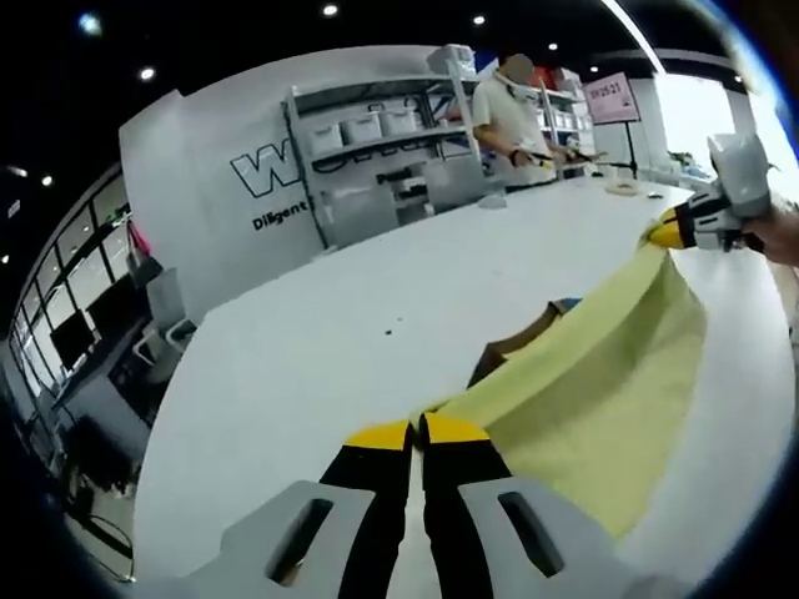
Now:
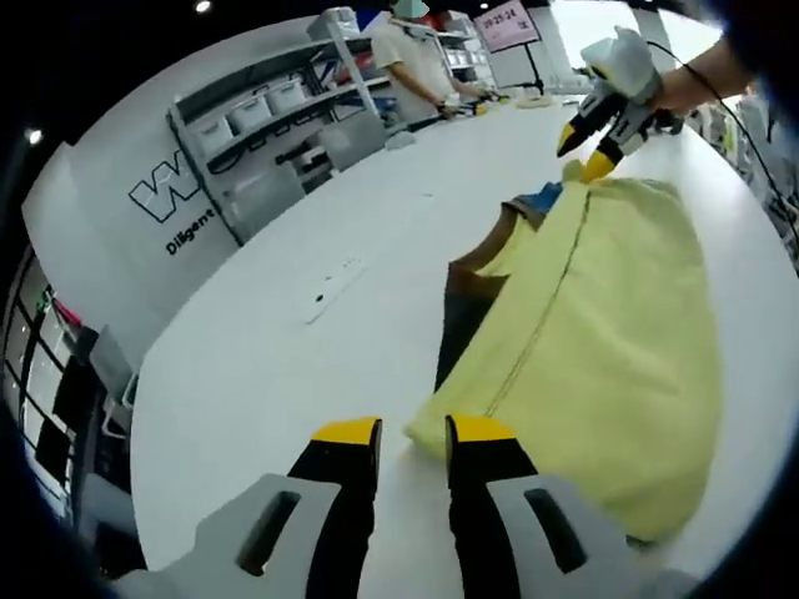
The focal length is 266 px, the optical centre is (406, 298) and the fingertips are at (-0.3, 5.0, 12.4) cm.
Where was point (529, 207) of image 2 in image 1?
[566, 310]
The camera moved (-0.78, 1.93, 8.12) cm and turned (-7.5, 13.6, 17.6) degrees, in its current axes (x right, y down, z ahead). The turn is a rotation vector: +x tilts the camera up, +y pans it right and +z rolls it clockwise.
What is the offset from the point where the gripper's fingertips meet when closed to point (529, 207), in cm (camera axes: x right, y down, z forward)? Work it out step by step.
Match in image 1: (566, 310)
Lens distortion: too large to triangulate
Depth ≈ 24.8 cm
Right of the camera ≈ 13.1 cm
Down from the camera ≈ -9.7 cm
Offset = (right, down, depth) - fingertips = (13.1, -9.7, 24.8) - (-0.3, 5.0, 12.4) = (13.4, -14.7, 12.4) cm
Would closing now pinch that exact spot? no
